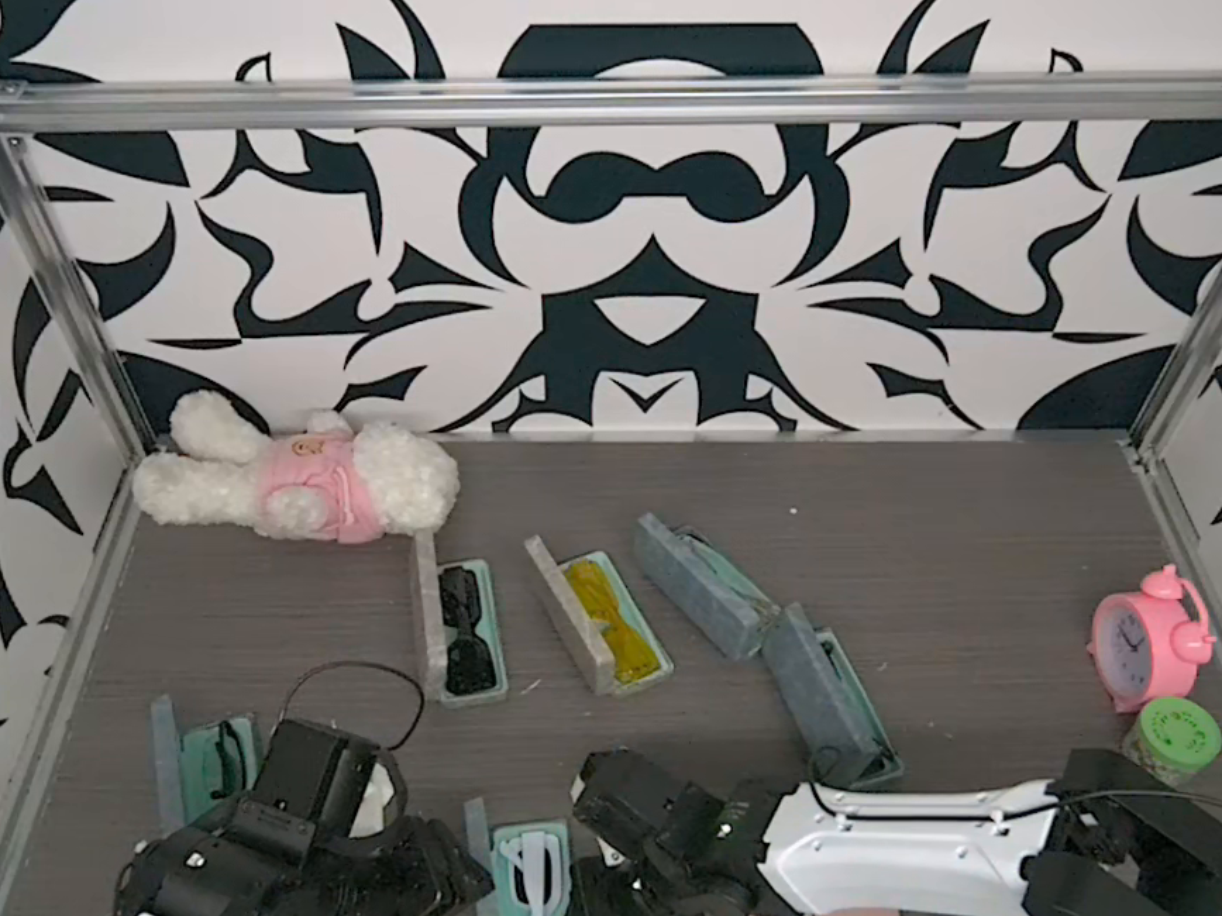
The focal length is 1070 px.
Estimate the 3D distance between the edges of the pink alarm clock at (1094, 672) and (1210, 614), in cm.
12.4
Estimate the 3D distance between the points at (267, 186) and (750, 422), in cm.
58.5
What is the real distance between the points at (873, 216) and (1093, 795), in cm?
71.5
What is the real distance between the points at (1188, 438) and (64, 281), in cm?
122.8
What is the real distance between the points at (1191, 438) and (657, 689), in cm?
70.2
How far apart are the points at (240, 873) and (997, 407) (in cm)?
100.6
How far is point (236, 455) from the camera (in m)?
1.104
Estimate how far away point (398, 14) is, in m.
0.899
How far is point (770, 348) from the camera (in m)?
1.186
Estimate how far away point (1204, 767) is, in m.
0.936
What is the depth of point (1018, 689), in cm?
101.6
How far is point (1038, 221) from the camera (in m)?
1.061
